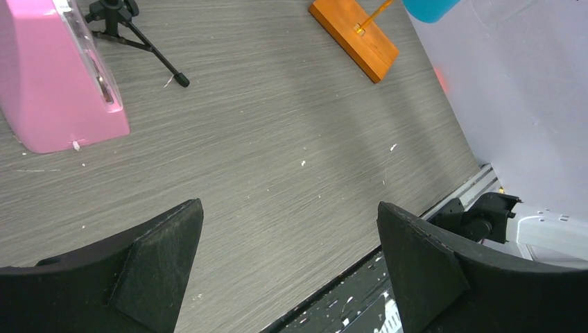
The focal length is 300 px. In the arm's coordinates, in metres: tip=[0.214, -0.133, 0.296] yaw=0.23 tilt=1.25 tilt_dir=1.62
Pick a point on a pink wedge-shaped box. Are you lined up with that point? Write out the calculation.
Pink wedge-shaped box: pixel (59, 95)
Going straight down, the gripper lands at: (186, 245)
Error right in the image: about -0.142 m
Error up in the image: about 0.117 m
Image right, in the arm's axes = (cos(yaw), sin(yaw)) = (cos(0.23), sin(0.23)) = (0.974, 0.228)
Image up, in the arm's axes = (-sin(yaw), cos(yaw)) = (-0.228, 0.974)
Move = error right * image right + error up * image up = -0.142 * (0.974, 0.228) + 0.117 * (-0.228, 0.974) = (-0.165, 0.082) m
Target = tip + move = (0.214, -0.133) + (-0.165, 0.082) = (0.049, -0.051) m
Distance to move = sqrt((-0.165)^2 + 0.082^2) = 0.184 m
Lined up (within 0.02 m)? 0.184 >= 0.02, so no
